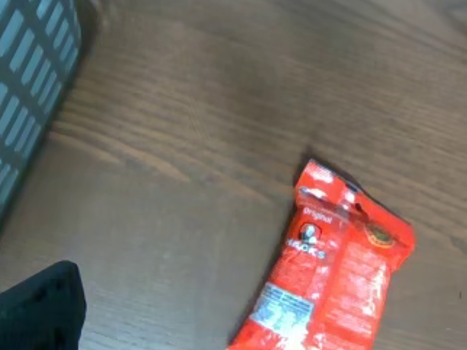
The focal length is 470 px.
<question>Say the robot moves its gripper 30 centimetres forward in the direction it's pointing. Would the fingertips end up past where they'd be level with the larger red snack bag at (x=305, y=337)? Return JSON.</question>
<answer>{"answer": true}</answer>
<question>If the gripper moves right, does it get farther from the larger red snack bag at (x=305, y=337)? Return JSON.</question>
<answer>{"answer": false}</answer>
